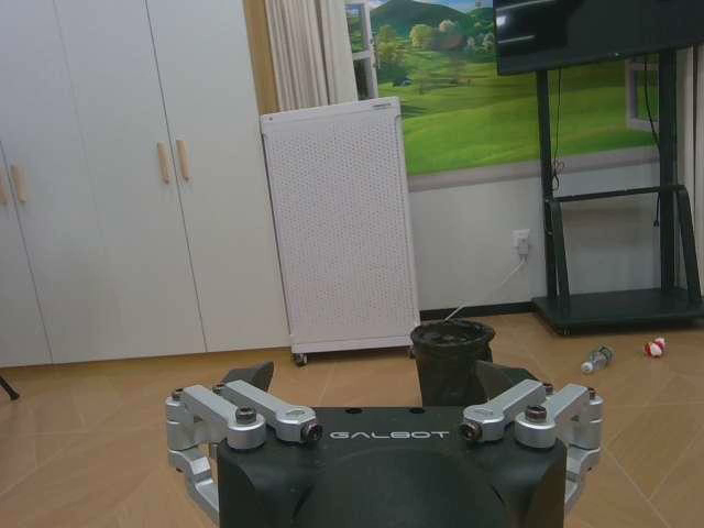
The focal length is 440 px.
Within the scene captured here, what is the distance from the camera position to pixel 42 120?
181.2 centimetres

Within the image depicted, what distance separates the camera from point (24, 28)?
68.95 inches

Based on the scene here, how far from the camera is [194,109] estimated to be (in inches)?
68.59

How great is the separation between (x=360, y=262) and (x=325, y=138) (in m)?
0.51

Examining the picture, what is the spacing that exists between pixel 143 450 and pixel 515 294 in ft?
5.86

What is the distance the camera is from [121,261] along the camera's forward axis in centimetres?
188.9

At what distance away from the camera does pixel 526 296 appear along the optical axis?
7.280 ft

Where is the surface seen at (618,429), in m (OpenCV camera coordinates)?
(0.694, 0.422, 1.127)

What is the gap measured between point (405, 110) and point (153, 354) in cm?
165.8

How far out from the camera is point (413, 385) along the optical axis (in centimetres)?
152.5

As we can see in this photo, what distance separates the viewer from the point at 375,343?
1792 mm

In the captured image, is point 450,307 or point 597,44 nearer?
point 597,44

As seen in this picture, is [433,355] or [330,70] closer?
[433,355]

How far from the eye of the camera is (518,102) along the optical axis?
205.7 cm

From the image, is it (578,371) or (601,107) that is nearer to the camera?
(578,371)

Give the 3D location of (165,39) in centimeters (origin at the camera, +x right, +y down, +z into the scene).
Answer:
(-75.8, -92.1, 170.6)

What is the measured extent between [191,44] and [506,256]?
1716 millimetres

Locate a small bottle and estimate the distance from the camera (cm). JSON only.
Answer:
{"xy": [594, 359], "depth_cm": 146.6}
